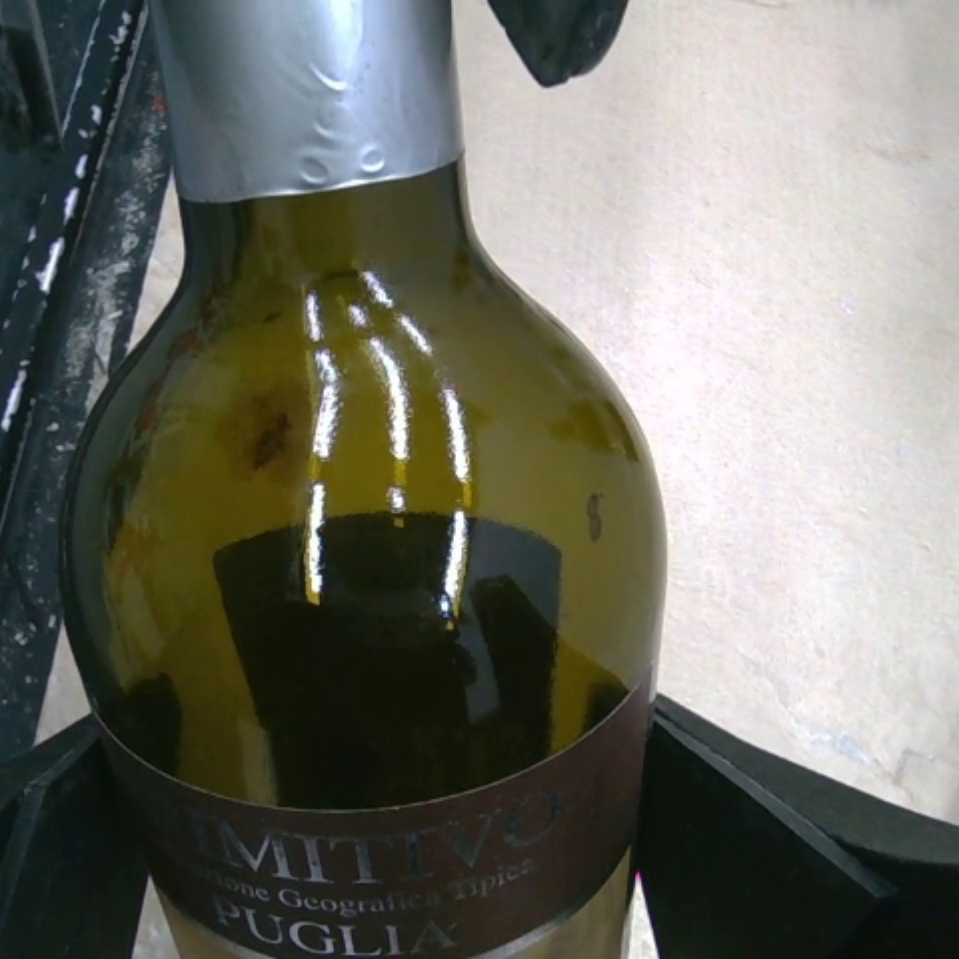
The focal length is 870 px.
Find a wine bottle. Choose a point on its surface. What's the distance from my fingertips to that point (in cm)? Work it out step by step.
Where the fingertips would meet: pixel (393, 704), depth ≈ 14.6 cm
Wine bottle: pixel (364, 518), depth ≈ 7.9 cm
Forward = object depth - fingertip depth = 7.9 - 14.6 = -6.7 cm
Right of the fingertips ≈ -0.2 cm
Down from the fingertips ≈ -3.3 cm
Straight-line distance = √(forward² + right² + down²) = √((-6.7)² + (-0.2)² + (-3.3)²) = 7.5 cm
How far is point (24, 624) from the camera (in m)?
0.242
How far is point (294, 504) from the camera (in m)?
0.080
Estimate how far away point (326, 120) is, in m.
0.074
